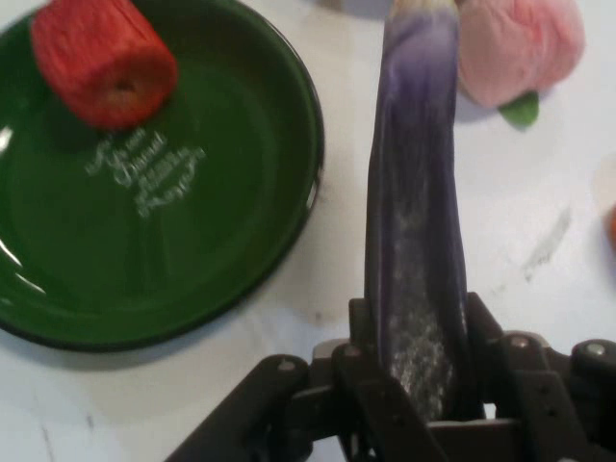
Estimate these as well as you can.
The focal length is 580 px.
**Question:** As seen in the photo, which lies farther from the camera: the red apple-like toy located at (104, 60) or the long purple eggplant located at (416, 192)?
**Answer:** The red apple-like toy is more distant.

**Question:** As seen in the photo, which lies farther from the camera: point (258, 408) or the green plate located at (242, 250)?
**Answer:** The green plate located at (242, 250) is more distant.

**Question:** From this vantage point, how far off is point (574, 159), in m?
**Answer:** Its depth is about 0.35m.

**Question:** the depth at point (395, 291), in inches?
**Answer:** 7in.

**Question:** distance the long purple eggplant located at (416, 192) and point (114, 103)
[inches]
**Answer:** Looks like 9in.

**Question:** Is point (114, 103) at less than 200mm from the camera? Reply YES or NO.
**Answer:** NO

